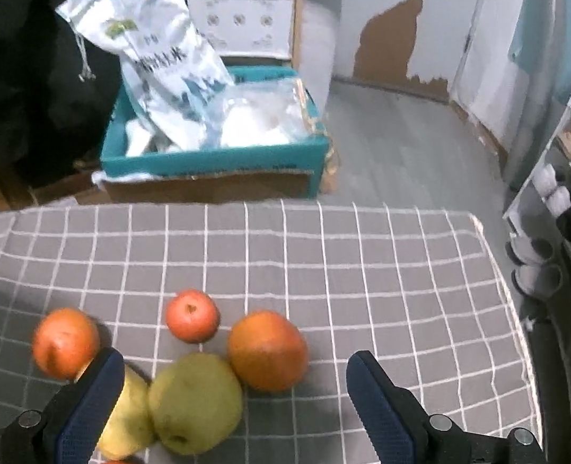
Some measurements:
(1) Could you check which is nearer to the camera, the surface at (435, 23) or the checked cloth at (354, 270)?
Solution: I'd say the checked cloth at (354, 270).
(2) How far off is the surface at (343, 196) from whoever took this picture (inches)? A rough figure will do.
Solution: Close to 38 in.
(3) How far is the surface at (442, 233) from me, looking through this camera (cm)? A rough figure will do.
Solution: 35 cm from the camera.
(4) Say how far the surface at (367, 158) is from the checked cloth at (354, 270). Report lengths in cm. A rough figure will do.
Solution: It's about 86 cm.
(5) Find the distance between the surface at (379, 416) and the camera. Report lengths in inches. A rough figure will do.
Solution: Somewhere near 3 in.
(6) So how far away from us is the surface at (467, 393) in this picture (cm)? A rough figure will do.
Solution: 25 cm.
